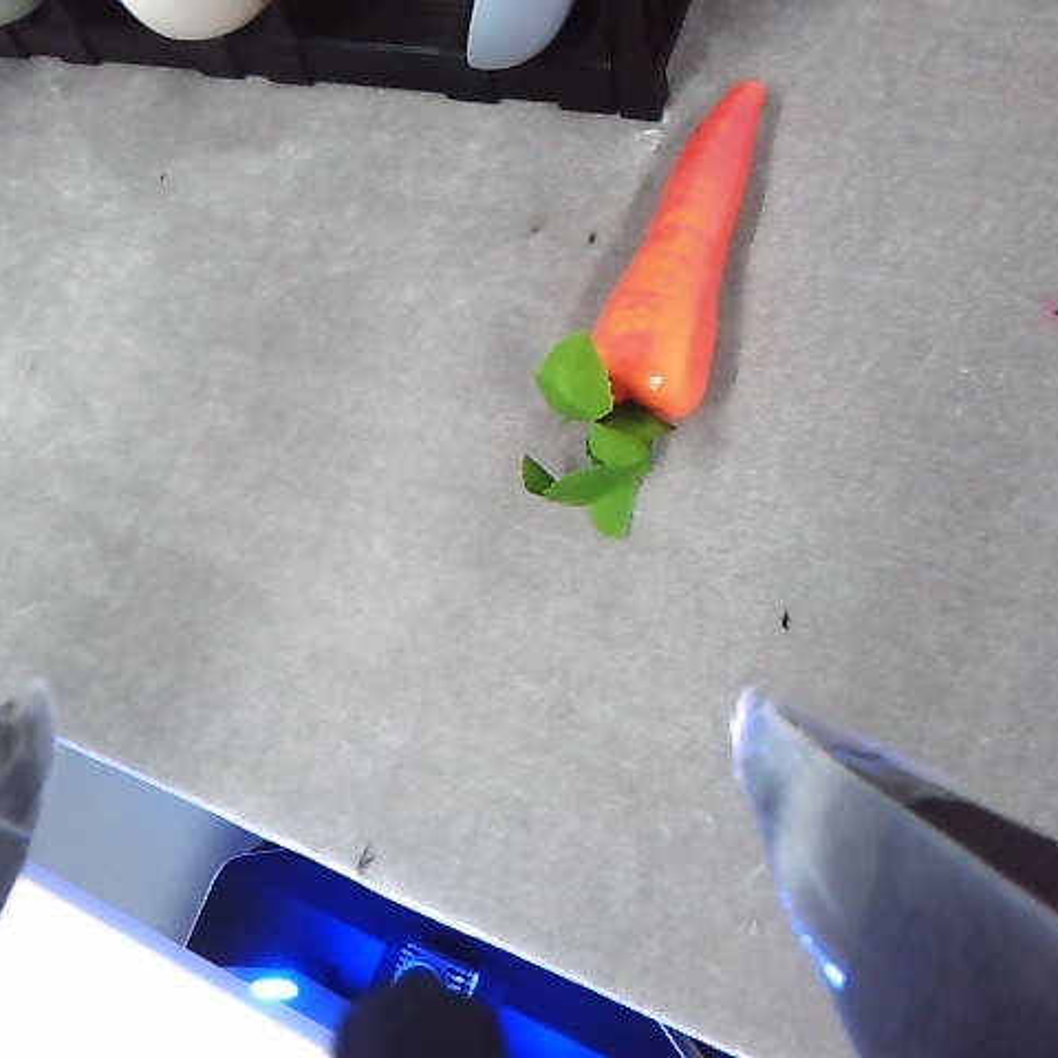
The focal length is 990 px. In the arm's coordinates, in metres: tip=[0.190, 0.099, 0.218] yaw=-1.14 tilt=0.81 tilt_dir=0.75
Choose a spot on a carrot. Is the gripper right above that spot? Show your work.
Carrot: at (657, 325)
Going straight down, the gripper lands at: (600, 849)
Offset right in the image ≈ 0.035 m
Offset up in the image ≈ 0.161 m
Image right, in the arm's axes = (cos(yaw), sin(yaw)) = (cos(-1.14), sin(-1.14)) = (0.418, -0.909)
Image up, in the arm's axes = (-sin(yaw), cos(yaw)) = (0.909, 0.418)
Move = offset right × image right + offset up × image up = 0.035 × (0.418, -0.909) + 0.161 × (0.909, 0.418) = (0.161, 0.035) m
Target = tip + move = (0.190, 0.099) + (0.161, 0.035) = (0.351, 0.134) m
Distance to move = √(0.161² + 0.035²) = 0.165 m
Lined up (within 0.02 m)? 0.165 ≥ 0.02, so no
